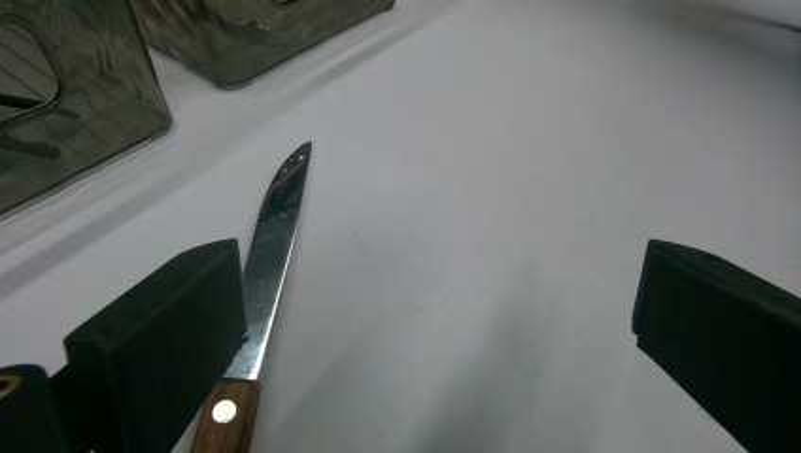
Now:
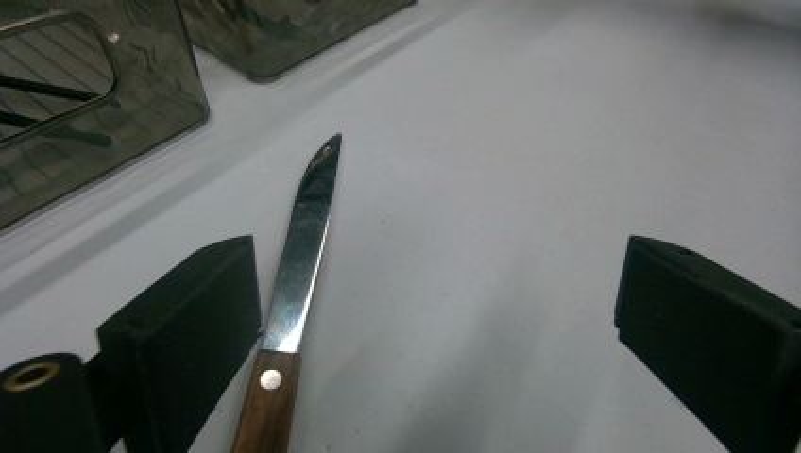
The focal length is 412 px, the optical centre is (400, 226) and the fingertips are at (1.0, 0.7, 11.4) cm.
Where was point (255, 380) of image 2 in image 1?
[208, 412]
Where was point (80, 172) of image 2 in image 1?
[24, 186]
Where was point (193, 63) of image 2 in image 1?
[151, 68]
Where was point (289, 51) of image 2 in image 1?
[258, 57]
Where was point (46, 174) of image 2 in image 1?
out of view
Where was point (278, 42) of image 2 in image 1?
[246, 47]
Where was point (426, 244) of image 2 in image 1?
[400, 257]
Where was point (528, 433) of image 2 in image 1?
out of view
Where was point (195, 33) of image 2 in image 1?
[158, 38]
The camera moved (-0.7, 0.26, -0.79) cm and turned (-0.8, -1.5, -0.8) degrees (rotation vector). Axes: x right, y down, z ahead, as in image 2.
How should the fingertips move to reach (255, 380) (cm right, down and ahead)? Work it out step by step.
Same point in image 1: (208, 412)
Lens distortion: small
With the camera's turn undone = (208, 412) rotated by (0.8, 1.5, 0.8) degrees = (220, 400)
Disparity in x = 220 - 255 = -35 px
Pixels from centre = 220 - 400 = -180 px
Depth = (focal length · move right - pixels from centre · move ahead) / disparity = (412 · (-0.7) - (-180) · (-0.79)) / (-35) = (-288.4 - 142.2) / (-35) = -430.6 / (-35) = 12.3 cm
Right of the camera = (x - centre x) · depth / focal length = (255 - 400) · 12.3 / 412 = -4.3 cm
Down from the camera = (y - centre y) · depth / focal length = (380 - 226) · 12.3 / 412 = 4.6 cm
From the fingertips = (right, down, depth) - fingertips = (-4.3, 4.6, 12.3) - (1.0, 0.7, 11.4) = (-5.3, 3.9, 0.9) cm
Would the fingertips close on that exact spot? no
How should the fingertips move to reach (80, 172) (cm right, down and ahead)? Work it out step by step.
Same point in image 1: (24, 186)
Lens distortion: small
With the camera's turn undone = (24, 186) rotated by (0.8, 1.5, 0.8) degrees = (43, 176)
Disparity in x = 43 - 80 = -37 px
Pixels from centre = 43 - 400 = -357 px
Depth = (focal length · move right - pixels from centre · move ahead) / disparity = (412 · (-0.7) - (-357) · (-0.79)) / (-37) = (-288.4 - 282.03) / (-37) = -570.43 / (-37) = 15.4 cm
Right of the camera ≈ -12.1 cm
Down from the camera ≈ -2.1 cm
From the fingertips = (right, down, depth) - fingertips = (-12.1, -2.1, 15.4) - (1.0, 0.7, 11.4) = (-13.1, -2.8, 4.0) cm
Would the fingertips close on that exact spot? no
